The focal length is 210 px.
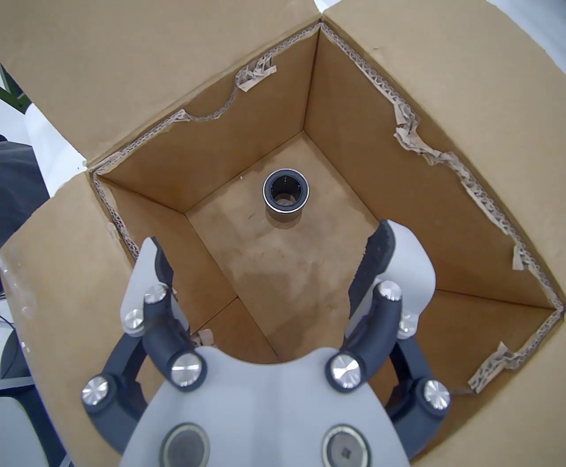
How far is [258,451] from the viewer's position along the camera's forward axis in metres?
0.043

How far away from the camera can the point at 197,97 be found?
16.1 centimetres

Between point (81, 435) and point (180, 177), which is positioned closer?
point (81, 435)

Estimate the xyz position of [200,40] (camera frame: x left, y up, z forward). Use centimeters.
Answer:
(5.4, 13.7, 14.7)

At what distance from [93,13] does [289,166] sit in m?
0.239

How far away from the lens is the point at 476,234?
159mm

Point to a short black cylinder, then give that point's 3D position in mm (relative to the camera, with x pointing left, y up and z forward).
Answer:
(284, 197), at (-13, 37, 286)

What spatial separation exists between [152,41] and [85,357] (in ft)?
0.734

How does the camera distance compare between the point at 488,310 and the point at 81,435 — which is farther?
the point at 488,310

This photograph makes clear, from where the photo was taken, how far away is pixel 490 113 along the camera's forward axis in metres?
0.136

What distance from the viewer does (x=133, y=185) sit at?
0.190 m

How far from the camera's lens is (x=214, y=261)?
0.284 meters

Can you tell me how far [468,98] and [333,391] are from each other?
0.677ft

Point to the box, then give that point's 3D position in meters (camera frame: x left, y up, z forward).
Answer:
(247, 132), at (0.031, 0.104, 0.232)

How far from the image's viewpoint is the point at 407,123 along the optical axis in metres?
0.157

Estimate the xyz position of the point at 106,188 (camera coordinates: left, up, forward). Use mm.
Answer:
(130, 29, 159)

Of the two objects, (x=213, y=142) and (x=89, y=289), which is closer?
(x=89, y=289)

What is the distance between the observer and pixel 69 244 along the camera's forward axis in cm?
14.5

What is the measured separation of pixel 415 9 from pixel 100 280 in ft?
1.048
